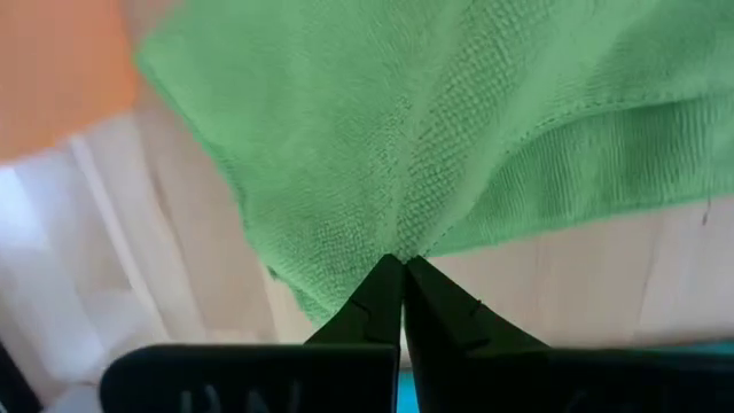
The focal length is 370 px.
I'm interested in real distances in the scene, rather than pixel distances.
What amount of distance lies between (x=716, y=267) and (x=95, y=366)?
390mm

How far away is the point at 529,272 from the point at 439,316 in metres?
0.123

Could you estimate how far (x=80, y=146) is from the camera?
194 mm

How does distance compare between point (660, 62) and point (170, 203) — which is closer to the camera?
point (660, 62)

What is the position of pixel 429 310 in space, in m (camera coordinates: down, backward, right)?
(0.020, -0.074, 0.012)

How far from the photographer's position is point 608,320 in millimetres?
178

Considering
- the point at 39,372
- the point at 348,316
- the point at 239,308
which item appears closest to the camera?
the point at 348,316

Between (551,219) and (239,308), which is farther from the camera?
(239,308)

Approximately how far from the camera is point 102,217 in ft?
0.698

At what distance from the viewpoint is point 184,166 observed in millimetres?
189

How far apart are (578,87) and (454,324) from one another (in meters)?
0.097

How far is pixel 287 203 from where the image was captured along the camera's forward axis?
14.5cm

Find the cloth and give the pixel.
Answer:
(384, 172)

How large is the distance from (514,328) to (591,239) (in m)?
0.121

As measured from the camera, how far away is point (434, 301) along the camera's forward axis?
75 mm

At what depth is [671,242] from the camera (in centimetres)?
15.6

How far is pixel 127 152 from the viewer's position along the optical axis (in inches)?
7.48

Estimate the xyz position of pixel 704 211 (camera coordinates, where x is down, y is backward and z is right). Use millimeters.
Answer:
(0, -148, 135)
